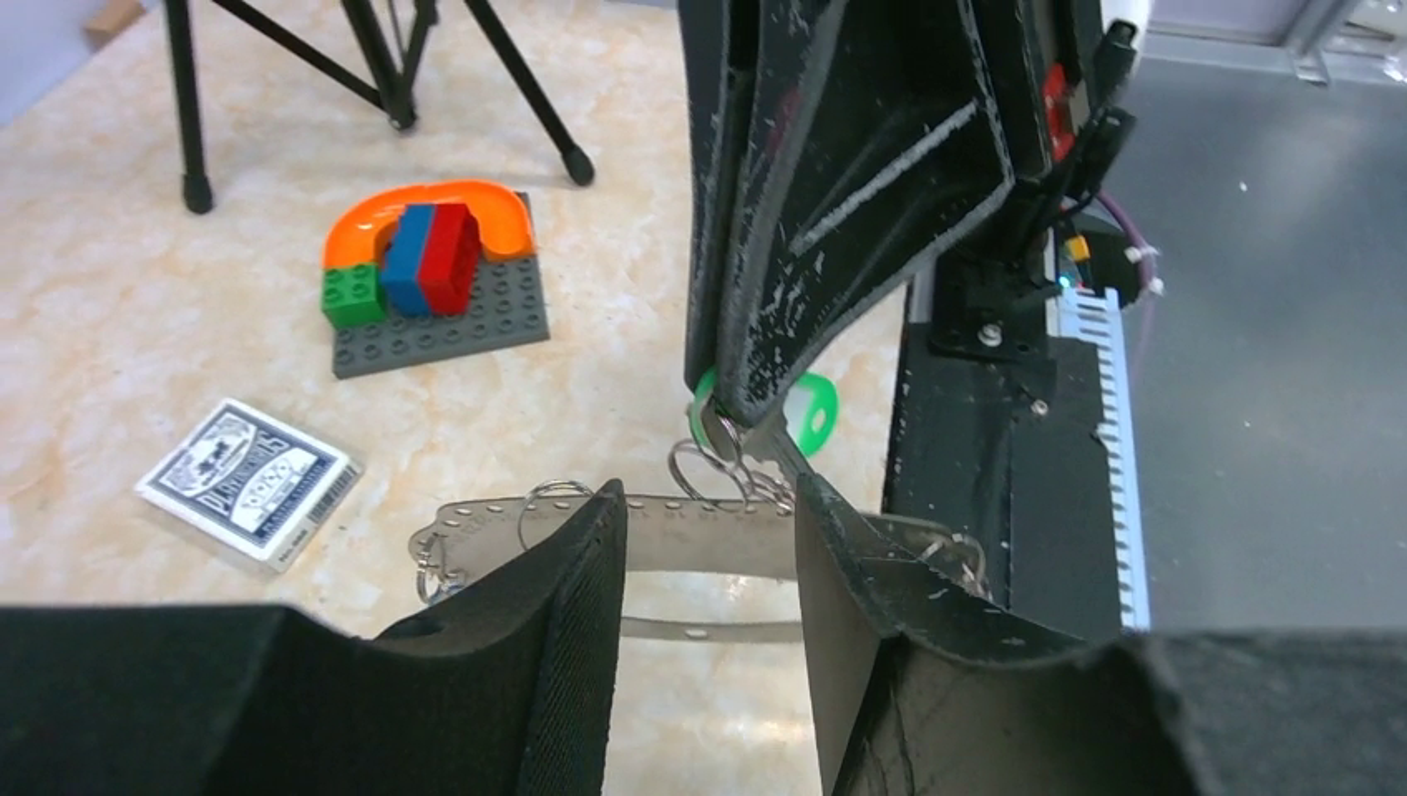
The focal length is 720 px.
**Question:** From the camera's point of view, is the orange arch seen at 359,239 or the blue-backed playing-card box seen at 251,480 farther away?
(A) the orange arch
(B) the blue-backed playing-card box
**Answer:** A

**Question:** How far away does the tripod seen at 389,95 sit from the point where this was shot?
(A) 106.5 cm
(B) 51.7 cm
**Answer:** B

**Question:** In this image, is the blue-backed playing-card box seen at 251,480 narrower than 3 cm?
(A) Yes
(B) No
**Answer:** B

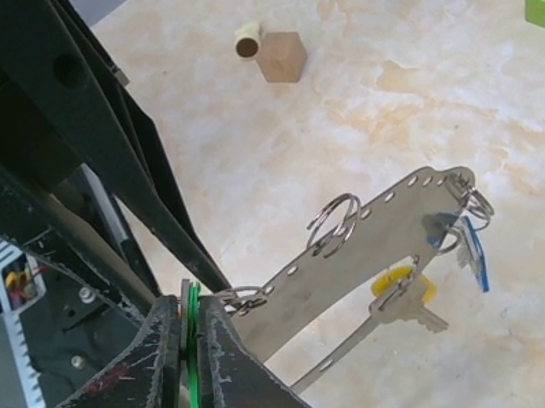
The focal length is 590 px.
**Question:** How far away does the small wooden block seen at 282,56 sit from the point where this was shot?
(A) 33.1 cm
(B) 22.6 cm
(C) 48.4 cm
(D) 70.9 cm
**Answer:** C

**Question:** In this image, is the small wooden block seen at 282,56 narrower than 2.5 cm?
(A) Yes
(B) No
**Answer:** B

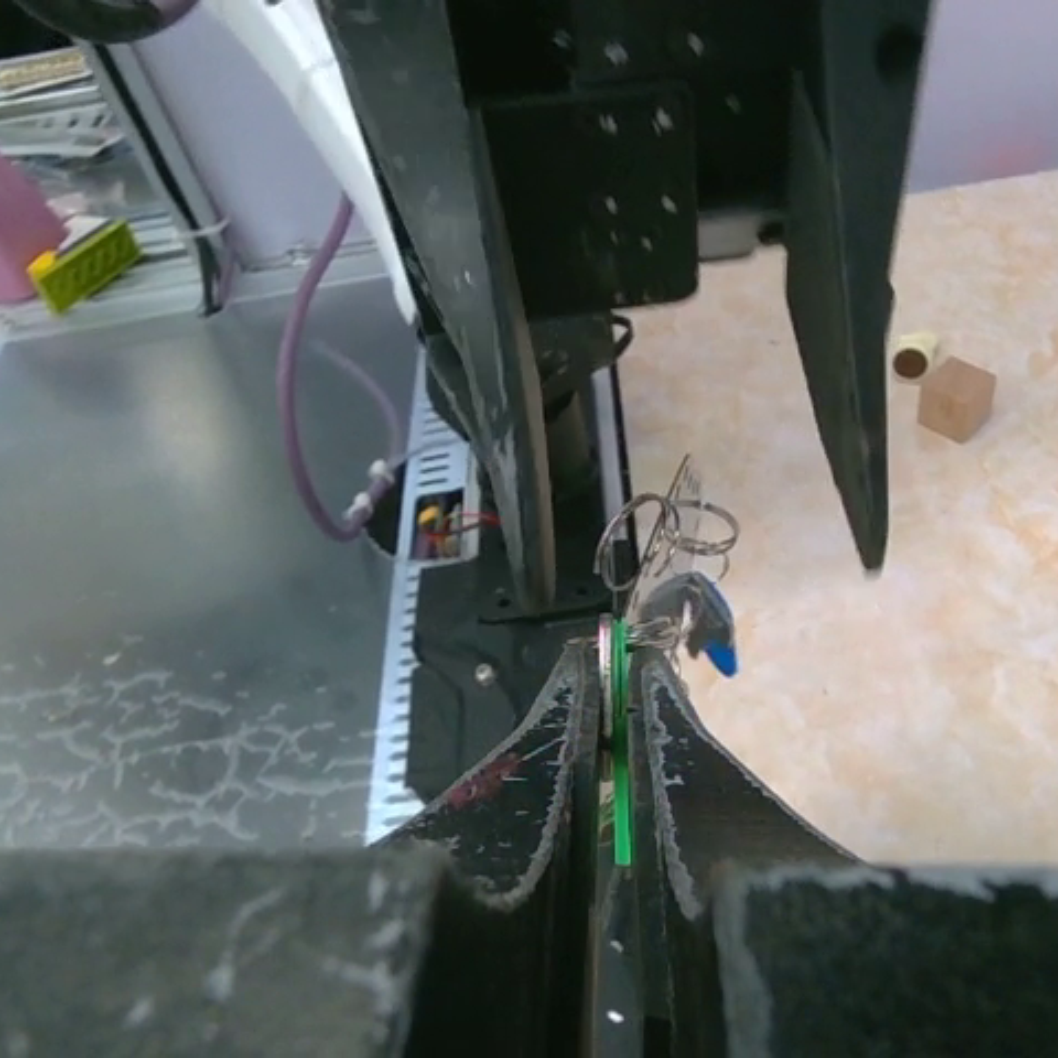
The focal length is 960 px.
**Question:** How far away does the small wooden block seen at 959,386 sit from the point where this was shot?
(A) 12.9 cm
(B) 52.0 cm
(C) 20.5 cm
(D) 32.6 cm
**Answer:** B

